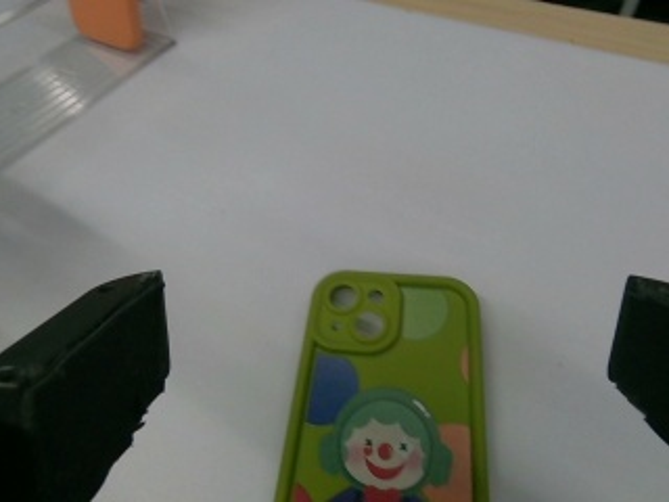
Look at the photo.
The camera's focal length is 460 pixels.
The spot at (561,249) is at a depth of 0.223 meters.
The spot at (53,93) is at a depth of 0.349 meters.
The spot at (295,84) is at a depth of 0.327 meters.
The spot at (199,475) is at a depth of 0.179 meters.
The spot at (594,153) is at a depth of 0.257 meters.
The spot at (176,170) is at a depth of 0.285 meters.
